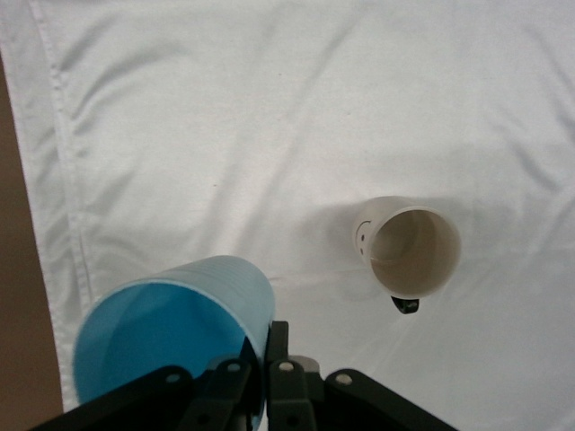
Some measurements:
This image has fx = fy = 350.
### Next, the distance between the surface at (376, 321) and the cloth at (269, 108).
29.2 centimetres

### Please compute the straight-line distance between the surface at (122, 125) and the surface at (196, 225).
13.6 centimetres

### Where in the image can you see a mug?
(410, 248)

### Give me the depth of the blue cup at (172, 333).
19.8 centimetres

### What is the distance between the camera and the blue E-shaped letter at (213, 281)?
The camera can't see the blue E-shaped letter from here.

